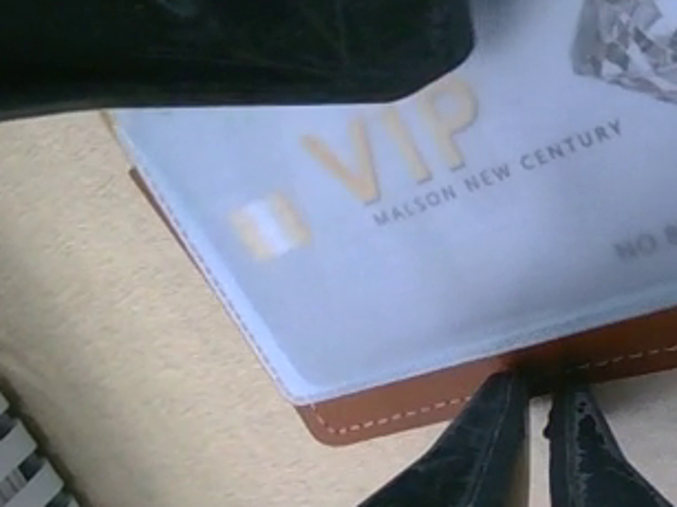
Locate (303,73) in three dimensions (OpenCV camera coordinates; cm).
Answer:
(-0.3, -1.7, 9.2)

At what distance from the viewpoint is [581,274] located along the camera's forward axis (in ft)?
0.421

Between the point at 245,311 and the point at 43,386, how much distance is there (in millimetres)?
61

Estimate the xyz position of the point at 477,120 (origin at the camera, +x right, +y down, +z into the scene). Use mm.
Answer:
(18, -17, 123)

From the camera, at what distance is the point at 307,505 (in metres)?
0.185

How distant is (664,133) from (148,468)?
0.127 metres

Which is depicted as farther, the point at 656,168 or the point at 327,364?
the point at 327,364

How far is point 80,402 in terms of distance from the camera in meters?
0.197

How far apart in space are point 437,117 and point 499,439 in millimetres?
43

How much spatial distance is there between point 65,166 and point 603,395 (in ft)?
0.313

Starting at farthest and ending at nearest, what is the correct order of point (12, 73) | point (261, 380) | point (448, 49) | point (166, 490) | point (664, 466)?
point (166, 490)
point (261, 380)
point (664, 466)
point (448, 49)
point (12, 73)

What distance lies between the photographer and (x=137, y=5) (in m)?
0.078

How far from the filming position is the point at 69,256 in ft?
0.592

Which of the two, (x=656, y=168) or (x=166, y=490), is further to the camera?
(x=166, y=490)

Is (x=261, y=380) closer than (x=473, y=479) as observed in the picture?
No

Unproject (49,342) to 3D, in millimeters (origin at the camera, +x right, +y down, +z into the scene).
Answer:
(-51, 16, 193)

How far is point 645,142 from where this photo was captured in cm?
11.5

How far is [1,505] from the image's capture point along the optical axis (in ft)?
0.630

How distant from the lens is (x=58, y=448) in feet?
0.677

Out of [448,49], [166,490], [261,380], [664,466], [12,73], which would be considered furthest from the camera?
[166,490]

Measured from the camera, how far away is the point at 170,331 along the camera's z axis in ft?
0.585

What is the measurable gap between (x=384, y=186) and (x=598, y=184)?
31mm

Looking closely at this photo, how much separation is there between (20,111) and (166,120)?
0.066 metres
